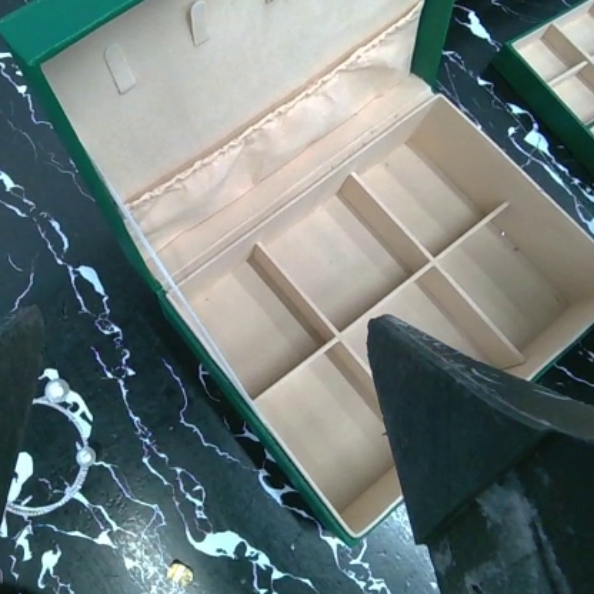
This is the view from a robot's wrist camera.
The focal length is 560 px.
The gap between the jaw tips and the box @ column 591, row 69 is about 17 inches.
